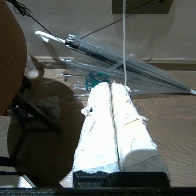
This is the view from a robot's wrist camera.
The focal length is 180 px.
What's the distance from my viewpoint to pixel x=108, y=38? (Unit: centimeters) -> Approx. 66 centimeters.
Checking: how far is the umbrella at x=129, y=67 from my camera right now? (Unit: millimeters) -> Approx. 676 millimeters.
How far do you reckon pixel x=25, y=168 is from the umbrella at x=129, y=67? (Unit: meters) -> Approx. 0.56 meters.
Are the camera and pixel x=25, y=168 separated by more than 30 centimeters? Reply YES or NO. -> YES.
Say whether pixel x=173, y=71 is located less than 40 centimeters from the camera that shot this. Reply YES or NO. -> NO.
